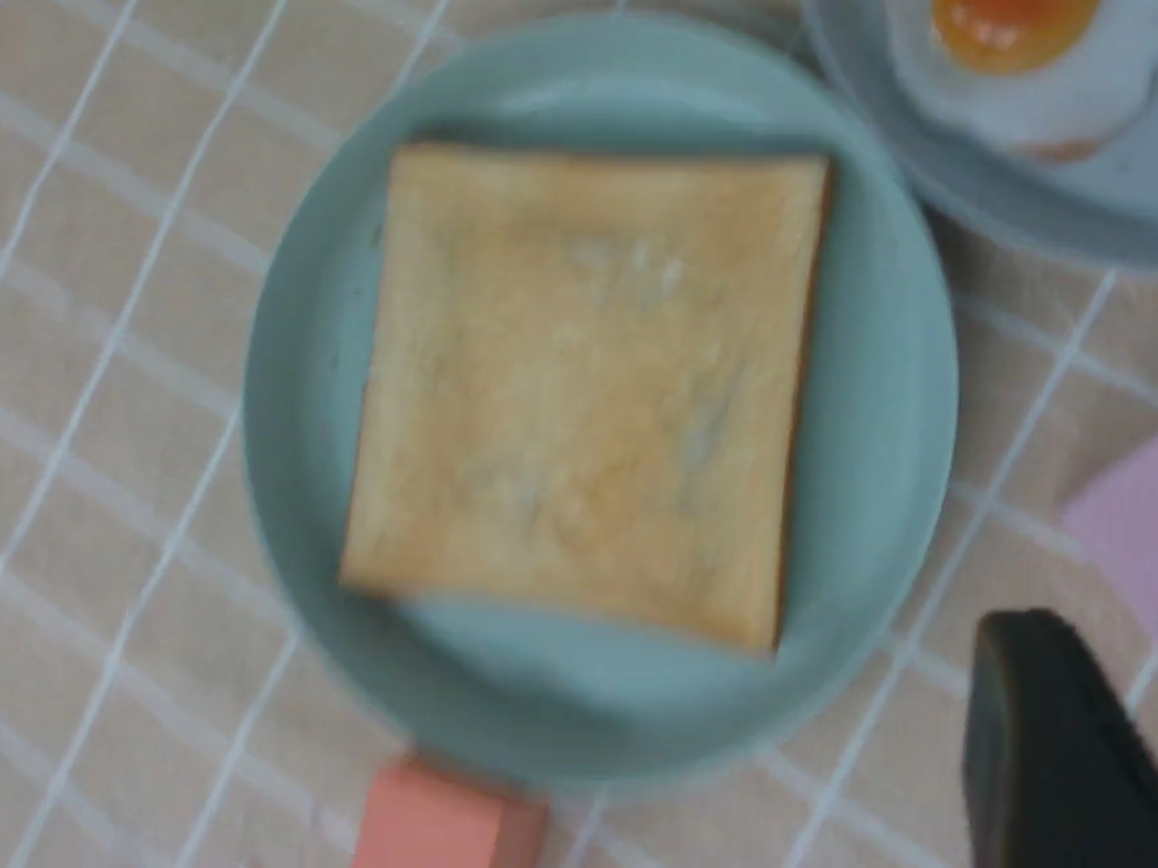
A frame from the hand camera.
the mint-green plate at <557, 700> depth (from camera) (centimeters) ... 31.1
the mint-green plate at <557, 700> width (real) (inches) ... 7.4
